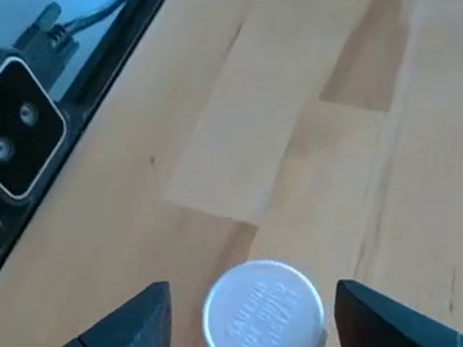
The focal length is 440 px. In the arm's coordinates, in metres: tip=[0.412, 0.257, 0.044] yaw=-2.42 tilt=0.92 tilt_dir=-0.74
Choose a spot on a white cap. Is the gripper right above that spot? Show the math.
White cap: pixel (262, 317)
Spot straight below the gripper: (262, 297)
Gap right in the picture: about 0.001 m
Gap up in the picture: about -0.008 m
Picture right, in the arm's axes = (cos(yaw), sin(yaw)) = (cos(-2.42), sin(-2.42)) = (-0.751, -0.661)
Picture up, in the arm's axes = (-sin(yaw), cos(yaw)) = (0.661, -0.751)
Move = gap right * picture right + gap up * picture up = 0.001 * (-0.751, -0.661) + (-0.008) * (0.661, -0.751) = (-0.006, 0.005) m
Goal = tip + move = (0.412, 0.257) + (-0.006, 0.005) = (0.406, 0.262) m
Distance to move = sqrt((-0.006)^2 + 0.005^2) = 0.008 m
Lined up (within 0.02 m)? 0.008 < 0.02, so yes
